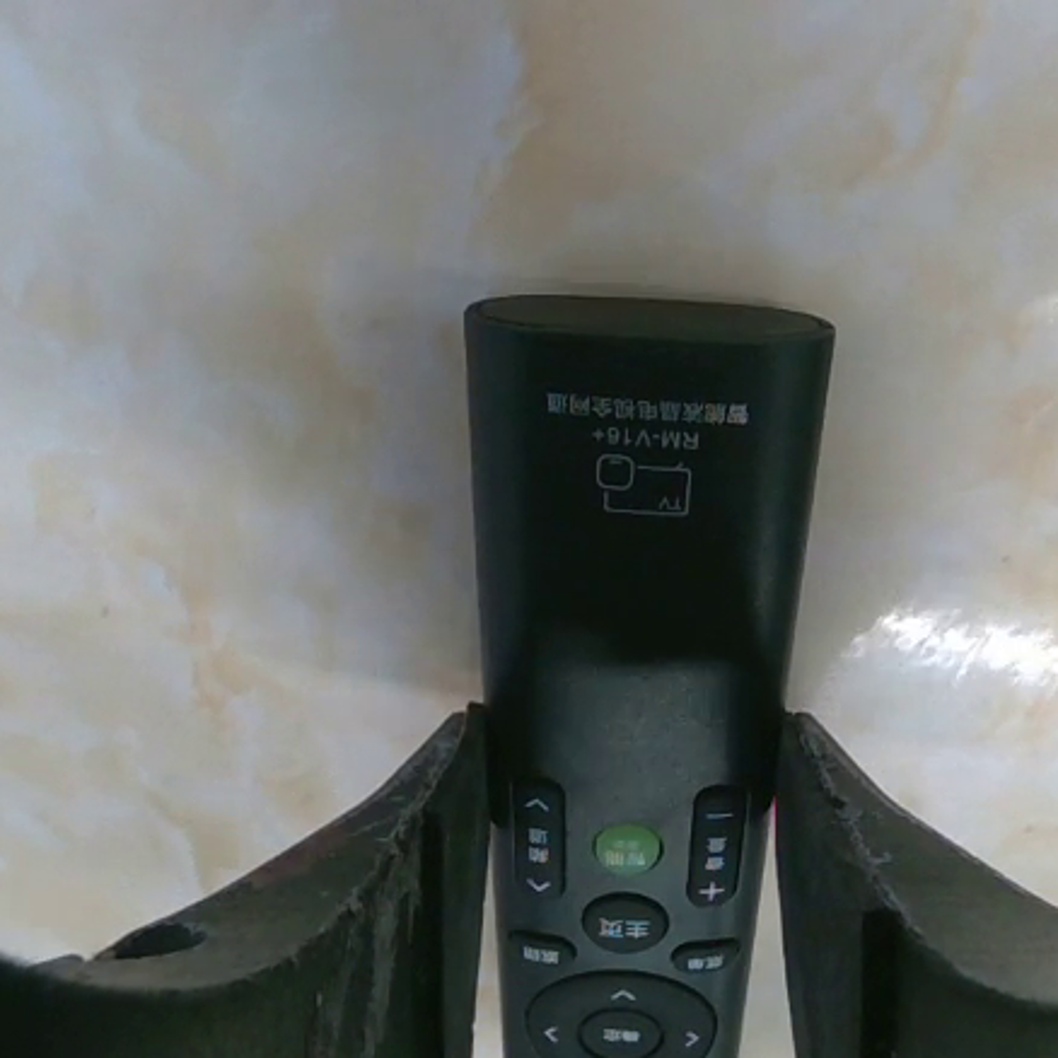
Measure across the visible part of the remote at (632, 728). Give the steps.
Actual size ≈ 3.7 cm
Edge pixels: (489, 728), (779, 728)
Size in pixels = 779 - 489 = 290 px
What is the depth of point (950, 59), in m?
0.105
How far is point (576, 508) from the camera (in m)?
0.117
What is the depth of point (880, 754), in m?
0.158
